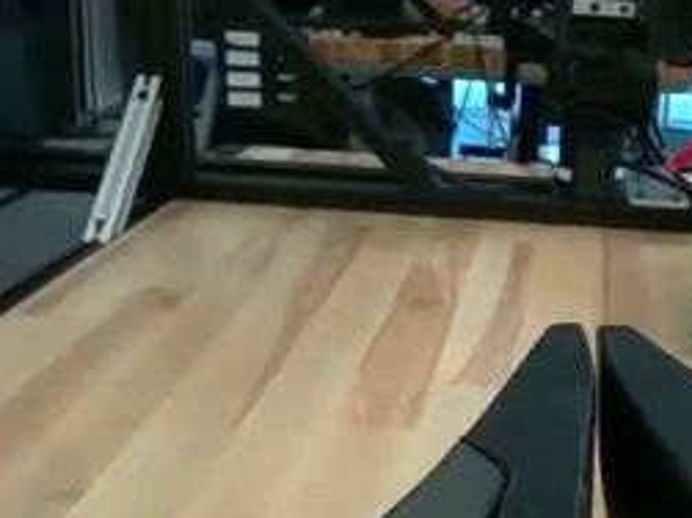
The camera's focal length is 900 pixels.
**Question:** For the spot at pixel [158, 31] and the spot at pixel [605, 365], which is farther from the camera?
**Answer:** spot at pixel [158, 31]

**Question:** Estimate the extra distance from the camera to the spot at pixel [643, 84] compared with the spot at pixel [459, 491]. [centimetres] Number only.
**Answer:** 62.0

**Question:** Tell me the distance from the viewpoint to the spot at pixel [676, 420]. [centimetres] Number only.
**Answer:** 7.6

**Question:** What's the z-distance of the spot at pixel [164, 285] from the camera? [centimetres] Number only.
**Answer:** 64.2

